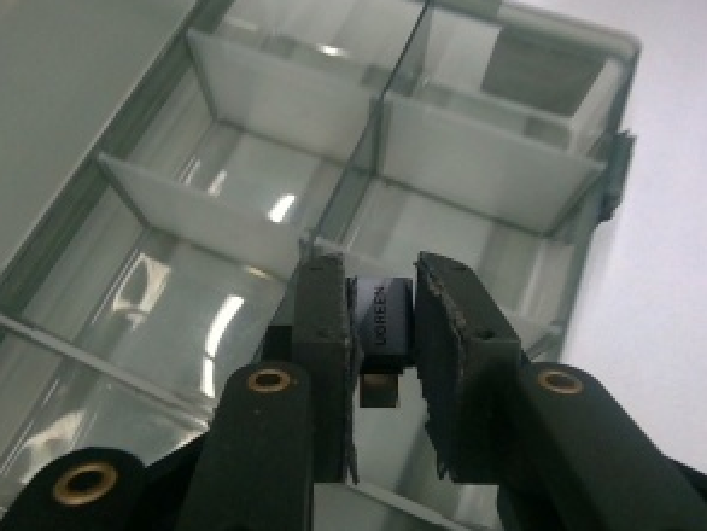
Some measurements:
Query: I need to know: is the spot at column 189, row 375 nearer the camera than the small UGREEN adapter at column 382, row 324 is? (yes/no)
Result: no
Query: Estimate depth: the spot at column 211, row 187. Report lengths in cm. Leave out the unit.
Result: 18.4
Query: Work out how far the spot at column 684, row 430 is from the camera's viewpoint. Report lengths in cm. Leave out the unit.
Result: 15.9
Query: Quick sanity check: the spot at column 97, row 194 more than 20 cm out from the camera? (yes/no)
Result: no
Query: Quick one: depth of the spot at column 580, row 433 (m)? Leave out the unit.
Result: 0.061
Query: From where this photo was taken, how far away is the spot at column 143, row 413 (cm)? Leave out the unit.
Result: 15.4
